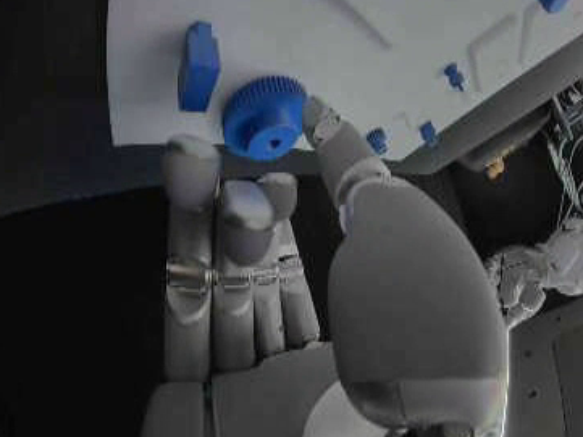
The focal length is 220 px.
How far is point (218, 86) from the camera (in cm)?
10.6
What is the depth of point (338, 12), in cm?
9.2
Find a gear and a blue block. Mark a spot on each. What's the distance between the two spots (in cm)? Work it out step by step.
Gear: pixel (265, 116), depth ≈ 11.8 cm
Blue block: pixel (199, 65), depth ≈ 6.4 cm
Offset across the image ≈ 1.2 cm
Depth offset = 11.8 − 6.4 = 5.4 cm
Straight-line distance = √(offset across the image² + depth offset²) = √(1.2² + 5.4²) = 5.5 cm
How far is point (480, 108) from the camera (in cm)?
29.7
